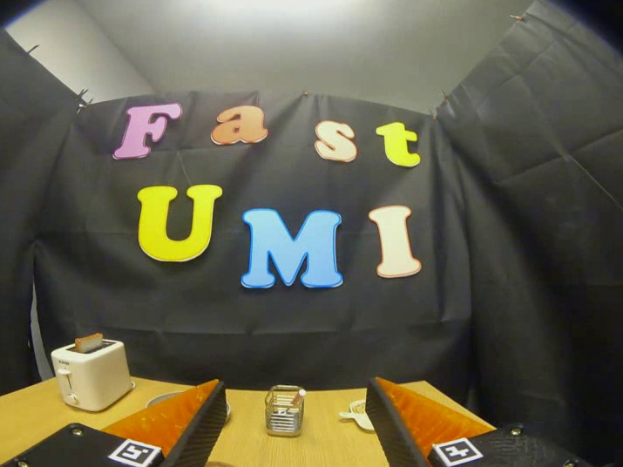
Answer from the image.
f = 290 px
| more remote of the surface at (348, 101) and the surface at (189, 359) | The surface at (348, 101) |
| sensor-to-surface at (412, 318) distance | 81.0 centimeters |
| depth excess of the surface at (206, 258) over the surface at (81, 342) | 42.5 centimeters |
| the surface at (199, 206) depth beyond the surface at (311, 364) | 16.0 centimeters |
| real distance the surface at (206, 258) to the surface at (81, 342) | 50.5 centimeters |
